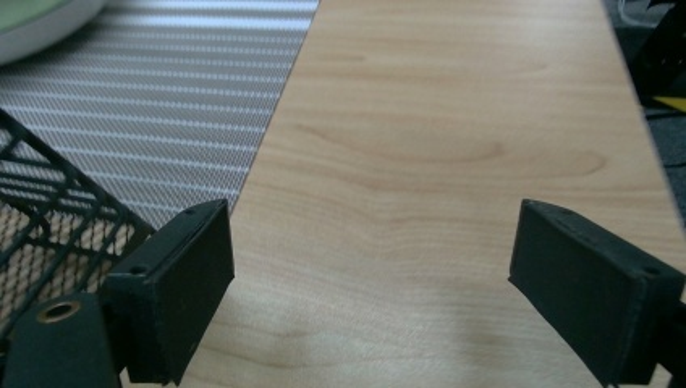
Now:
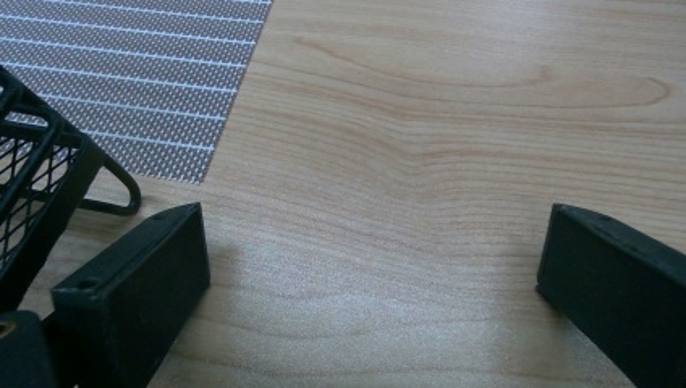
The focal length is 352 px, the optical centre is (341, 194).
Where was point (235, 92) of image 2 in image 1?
[248, 171]
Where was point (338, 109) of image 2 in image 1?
[326, 183]
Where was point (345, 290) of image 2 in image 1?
[321, 330]
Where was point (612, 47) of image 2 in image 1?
[558, 125]
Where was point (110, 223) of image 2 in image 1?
hidden
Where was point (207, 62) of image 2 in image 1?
[228, 146]
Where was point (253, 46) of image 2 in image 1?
[263, 132]
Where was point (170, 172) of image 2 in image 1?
hidden
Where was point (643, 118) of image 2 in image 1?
[579, 187]
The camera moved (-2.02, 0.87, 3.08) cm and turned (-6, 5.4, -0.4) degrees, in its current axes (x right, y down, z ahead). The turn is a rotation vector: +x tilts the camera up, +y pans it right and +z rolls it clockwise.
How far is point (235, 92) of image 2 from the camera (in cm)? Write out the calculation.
Same point in image 1: (248, 171)
Lens distortion: small
Corrected for the turn = (248, 171) rotated by (6, -5.4, 0.4) degrees = (210, 131)
Parallax in y = 131 - 92 = 39 px
Pixels from centre = 131 - 194 = -63 px
Depth = (focal length · move down - pixels from centre · move ahead) / parallax = (352 · 0.87 - (-63) · 3.08) / 39 = (306.24 - (-194.04)) / 39 = 500.28 / 39 = 12.8 cm
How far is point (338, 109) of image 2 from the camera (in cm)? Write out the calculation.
Same point in image 1: (326, 183)
Lens distortion: small
Corrected for the turn = (326, 183) rotated by (6, -5.4, 0.4) degrees = (292, 145)
Parallax in x = 292 - 338 = -46 px
Pixels from centre = 292 - 341 = -49 px
Depth = (focal length · move right - pixels from centre · move ahead) / parallax = (352 · (-2.02) - (-49) · 3.08) / (-46) = (-711.04 - (-150.92)) / (-46) = -560.12 / (-46) = 12.2 cm
